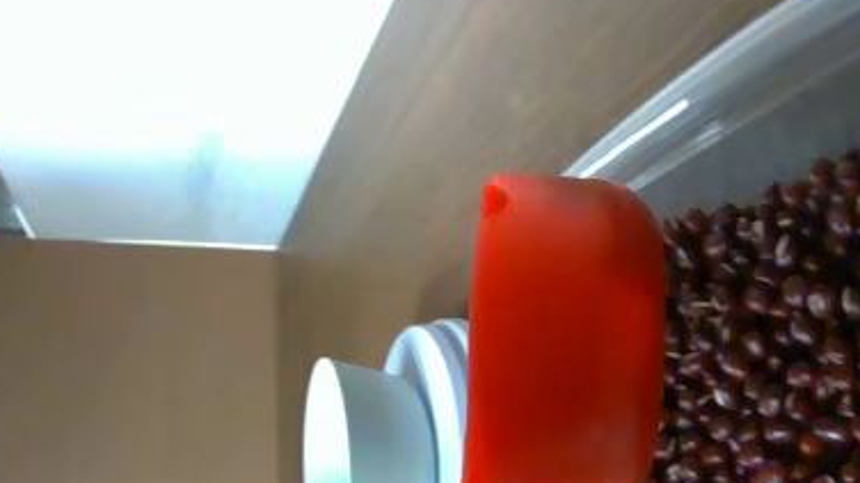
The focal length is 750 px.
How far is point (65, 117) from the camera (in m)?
0.772
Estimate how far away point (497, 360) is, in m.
0.097
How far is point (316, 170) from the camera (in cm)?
90.9
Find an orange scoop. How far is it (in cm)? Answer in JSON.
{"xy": [568, 246], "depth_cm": 10.2}
